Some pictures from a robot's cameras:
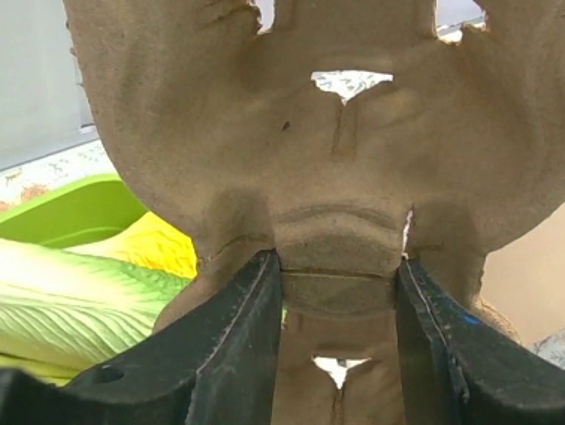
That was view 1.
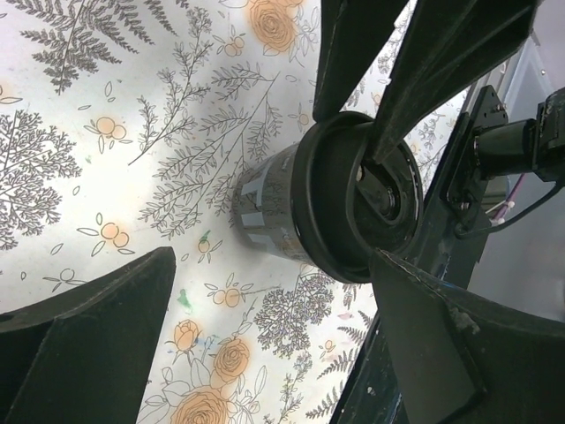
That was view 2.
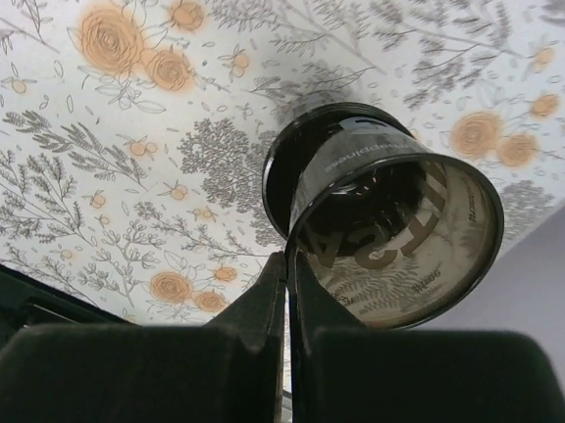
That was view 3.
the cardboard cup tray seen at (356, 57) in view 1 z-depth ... 6 inches
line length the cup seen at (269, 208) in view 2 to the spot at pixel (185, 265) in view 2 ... 3 inches
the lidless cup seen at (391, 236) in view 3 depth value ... 8 inches
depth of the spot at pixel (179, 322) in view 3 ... 16 inches
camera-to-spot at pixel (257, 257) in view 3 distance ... 14 inches
